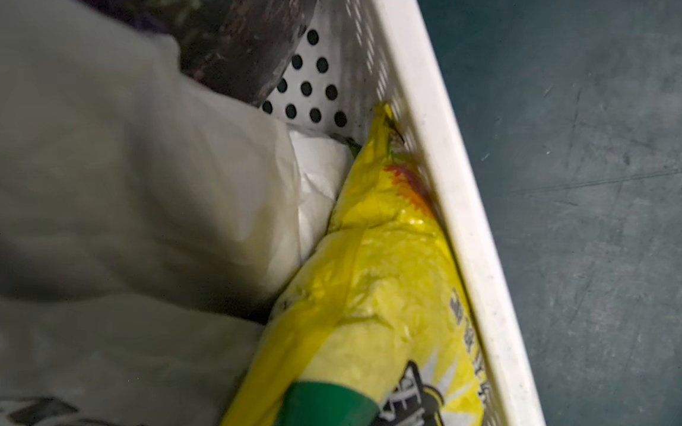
Depth estimate for the plastic basket at (x=459, y=228), please. Roughly is fine. Roughly 11cm.
quick q: pixel (x=385, y=104) under 30cm from the cam? (Y/N) Y
Taking depth into account, what's the distance between the plastic basket at (x=459, y=228) and pixel (x=375, y=407)? Roughly is fine. I'd say 5cm.
Give the depth of pixel (x=516, y=23) relative to the camera. Roughly is fine. The camera is 17cm from pixel (x=516, y=23).
Estimate the distance between the camera and pixel (x=445, y=304). Roughly is fine. Estimated at 10cm.
Where along the depth axis is pixel (x=358, y=308), counting from the camera? Roughly is fine. It's 9cm away.
Is pixel (x=375, y=407) at a shallower depth than pixel (x=662, y=9)? (Y/N) Y
